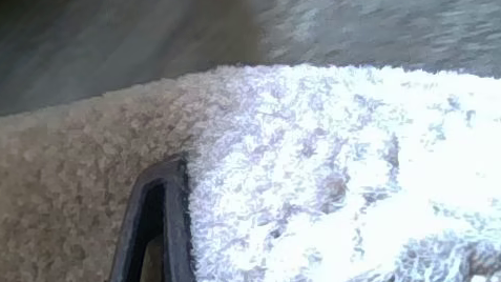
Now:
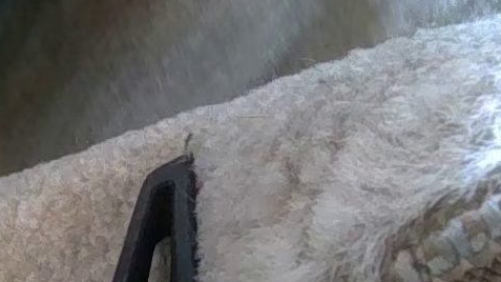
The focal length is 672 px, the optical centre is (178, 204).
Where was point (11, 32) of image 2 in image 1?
out of view
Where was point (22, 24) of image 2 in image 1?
out of view
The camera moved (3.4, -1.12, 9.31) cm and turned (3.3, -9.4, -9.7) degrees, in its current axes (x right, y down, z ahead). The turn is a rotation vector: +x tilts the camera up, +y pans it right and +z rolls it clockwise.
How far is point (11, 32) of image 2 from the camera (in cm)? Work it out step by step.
Match in image 1: out of view, so can't triangulate
Depth by eye ≈ 48.3 cm
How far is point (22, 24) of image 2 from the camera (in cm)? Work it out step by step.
Match in image 1: out of view, so can't triangulate
Depth by eye ≈ 46.7 cm
